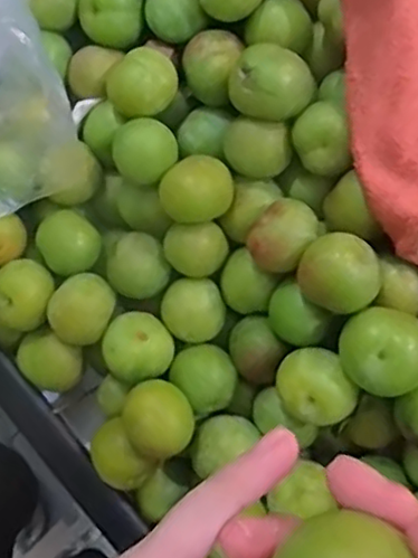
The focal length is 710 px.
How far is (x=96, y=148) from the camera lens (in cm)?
41.8

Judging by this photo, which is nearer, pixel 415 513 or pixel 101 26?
pixel 415 513

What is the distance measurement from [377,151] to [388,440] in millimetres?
154

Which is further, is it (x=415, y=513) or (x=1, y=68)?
(x=1, y=68)

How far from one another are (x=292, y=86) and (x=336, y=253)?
89mm

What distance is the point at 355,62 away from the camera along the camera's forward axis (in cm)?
35.3

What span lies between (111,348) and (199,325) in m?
0.050

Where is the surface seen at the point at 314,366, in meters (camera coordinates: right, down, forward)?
(0.052, 0.043, 0.365)

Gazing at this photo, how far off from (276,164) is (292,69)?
2.01 inches

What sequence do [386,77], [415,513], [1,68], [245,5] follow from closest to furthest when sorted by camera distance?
[415,513]
[386,77]
[245,5]
[1,68]

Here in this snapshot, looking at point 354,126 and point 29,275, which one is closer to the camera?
point 354,126

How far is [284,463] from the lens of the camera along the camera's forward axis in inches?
8.05

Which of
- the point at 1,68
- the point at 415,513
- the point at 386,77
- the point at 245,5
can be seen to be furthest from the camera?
the point at 1,68

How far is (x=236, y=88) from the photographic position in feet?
1.204

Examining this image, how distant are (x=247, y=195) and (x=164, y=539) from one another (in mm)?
225

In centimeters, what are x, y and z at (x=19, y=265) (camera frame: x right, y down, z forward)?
(-10.9, -0.8, 40.6)

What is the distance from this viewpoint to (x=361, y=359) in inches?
13.58

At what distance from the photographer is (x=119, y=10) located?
0.397 m

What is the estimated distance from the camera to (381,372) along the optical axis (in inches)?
13.46

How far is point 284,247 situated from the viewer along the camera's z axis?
364 mm

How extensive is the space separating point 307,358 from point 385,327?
4.5 cm

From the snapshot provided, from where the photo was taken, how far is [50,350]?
16.25 inches

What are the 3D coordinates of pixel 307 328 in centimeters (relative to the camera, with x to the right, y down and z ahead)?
(5.1, 2.5, 37.6)
